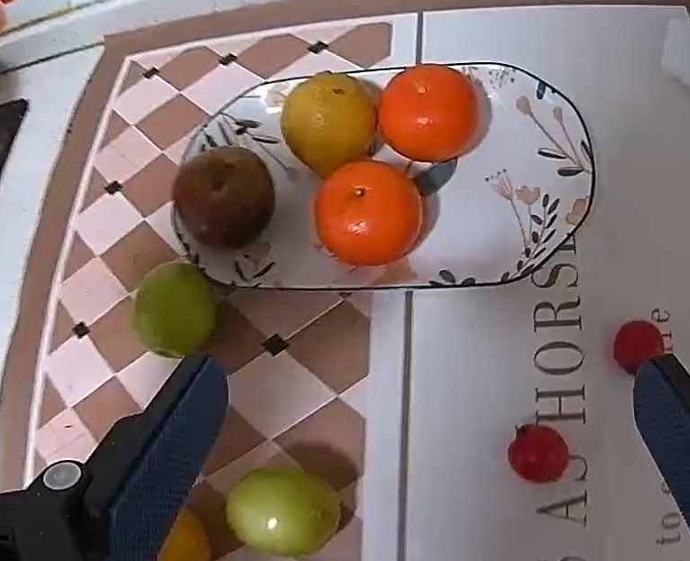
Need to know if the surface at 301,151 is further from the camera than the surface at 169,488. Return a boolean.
True
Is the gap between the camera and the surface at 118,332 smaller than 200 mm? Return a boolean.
False
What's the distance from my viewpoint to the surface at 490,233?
322 mm
